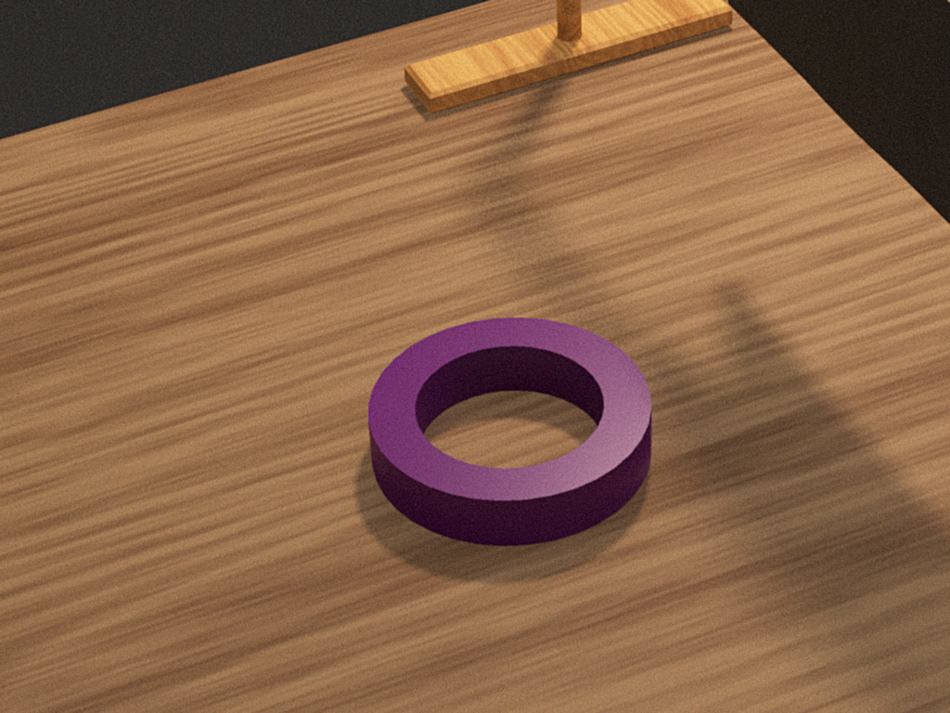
Question: What is the depth value of the spot at (722, 15)? Reply in plain English.
Answer: 143.7 centimeters, roughly.

Question: Can you tell if the spot at (449, 94) is closer to the camera than the spot at (615, 443)? Write 1 for yes and 0 for no.
Answer: 0

Question: Give the depth of the spot at (542, 537) relative to the camera. Reply in plain English.
Answer: About 116.4 centimeters from the camera.

Question: How far away does the spot at (265, 670) sit from the point where this was shot? Reply in plain English.
Answer: Its depth is about 111.8 centimeters.

Question: Tell me how far into the scene the spot at (748, 360) sits, measured from the camera. Reply in plain English.
Answer: I'd say 124.8 centimeters.

